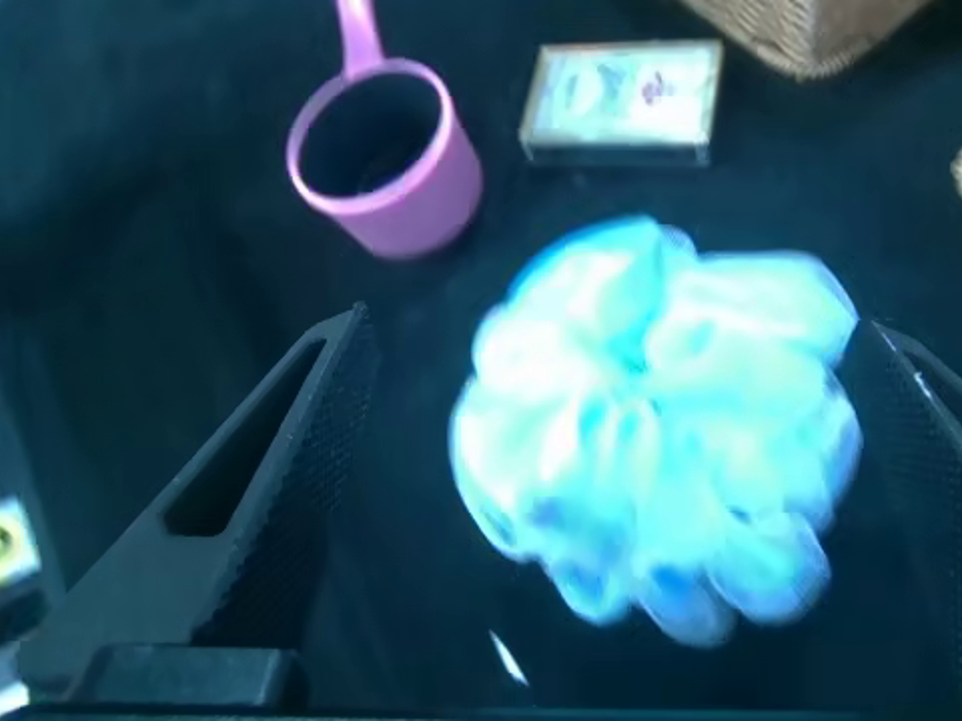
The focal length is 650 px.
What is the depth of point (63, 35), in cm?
50.9
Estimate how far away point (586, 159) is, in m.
0.34
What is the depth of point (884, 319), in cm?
27.5
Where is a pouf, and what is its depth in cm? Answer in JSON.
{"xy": [656, 433], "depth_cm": 18.3}
